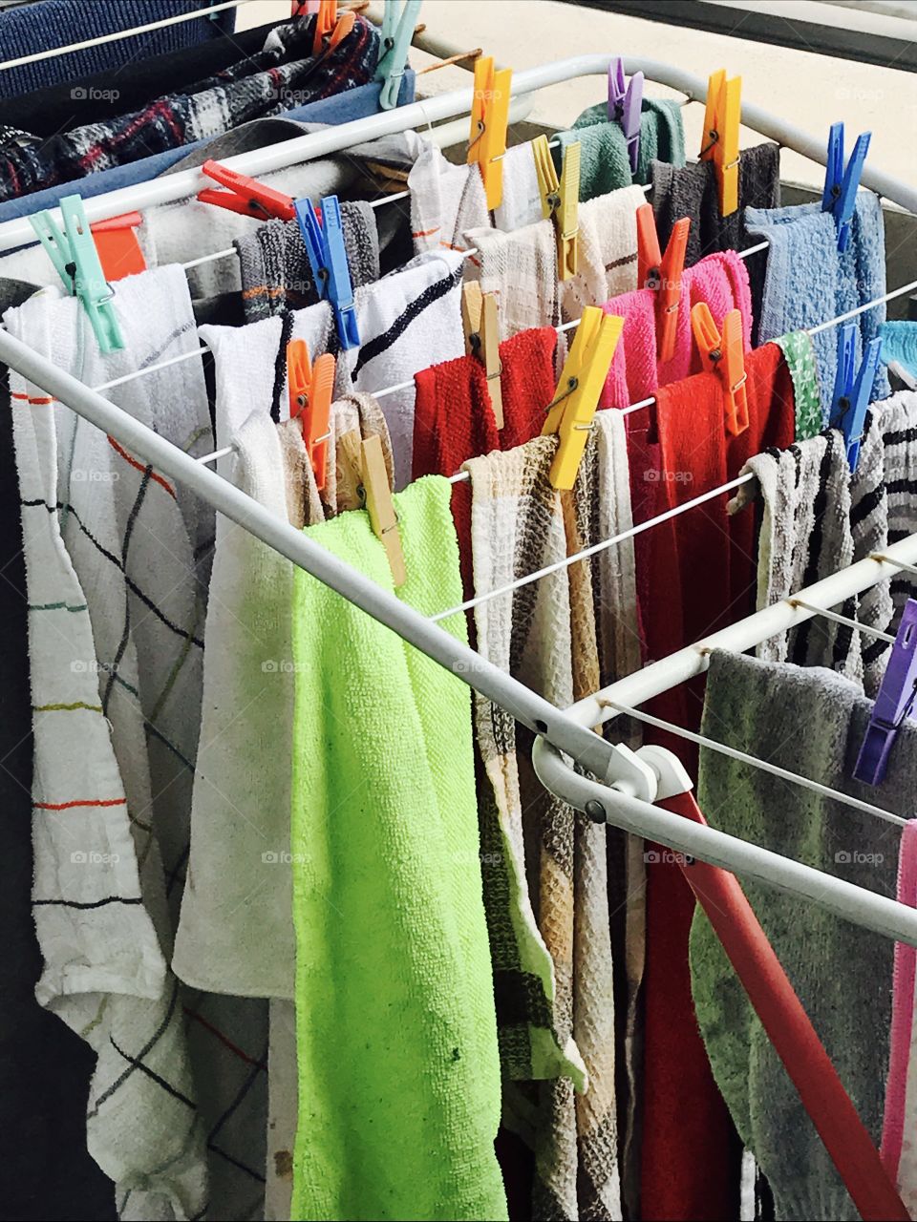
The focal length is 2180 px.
[request] What is the length of the red clothespin at [662, 274] at its widest or tallest, whichever is longer? Measure in centimeters.
[reply] 7.6 cm.
[request] What is the length of the blue clothespin at [81, 267] at its widest or tallest, whichever is longer? Measure in centimeters.
[reply] 7.1 cm.
[request] What is the length of the clothespin at [581, 391] at its widest or tallest, whichever is longer? Measure in centimeters.
[reply] 8.0 cm.
[request] Could you tell me how far apart the terrycloth texture towel at [382, 358] and the red towel at [474, 414] really are? Measure in centimeters.
[reply] 6.3 cm.
[request] How much distance separates the camera from the terrycloth texture towel at [382, 358]? Measure in centimeters.
[reply] 103.8 cm.
